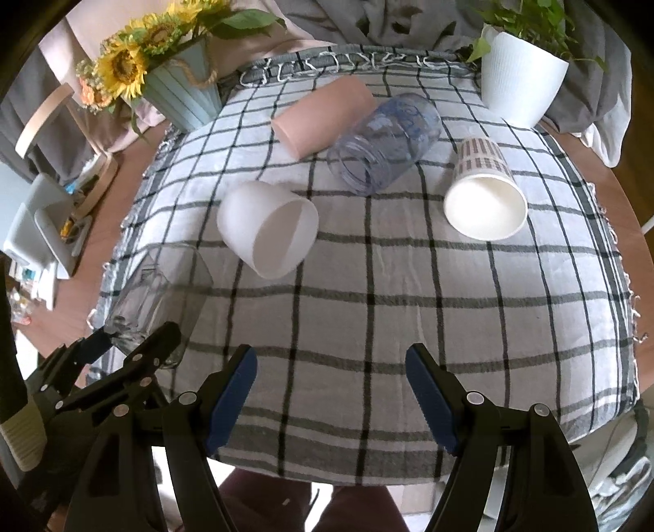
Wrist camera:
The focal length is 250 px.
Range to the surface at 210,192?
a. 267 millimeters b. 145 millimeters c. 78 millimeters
a
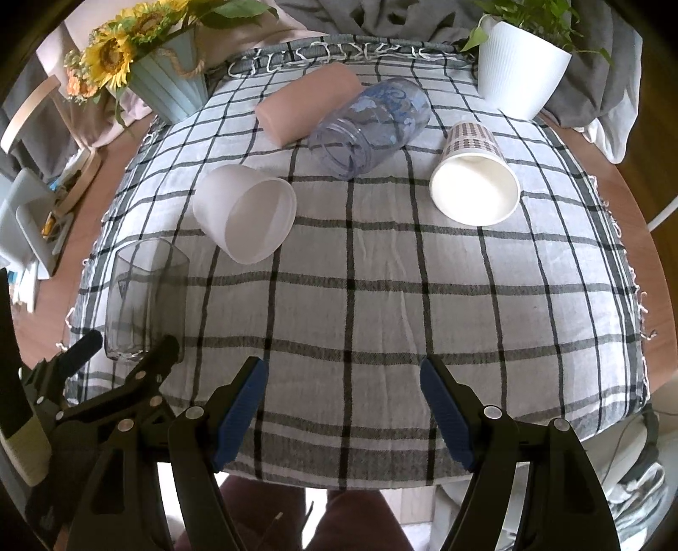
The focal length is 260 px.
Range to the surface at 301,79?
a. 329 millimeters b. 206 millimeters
b
